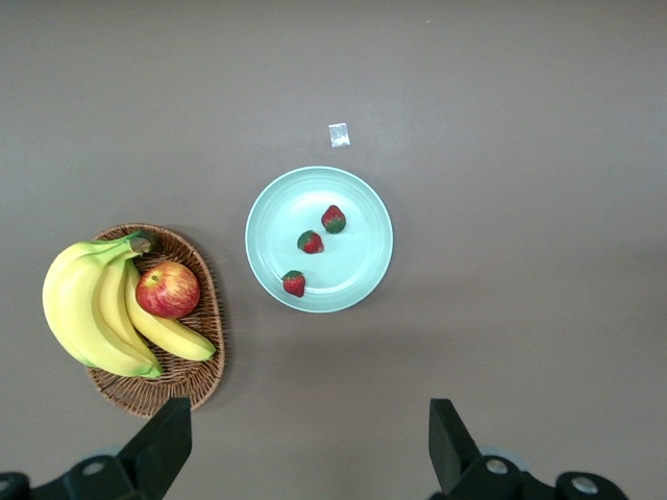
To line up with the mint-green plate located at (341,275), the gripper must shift right.
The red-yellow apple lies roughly 399 millimetres from the fingertips.
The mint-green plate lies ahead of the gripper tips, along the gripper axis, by 400 millimetres.
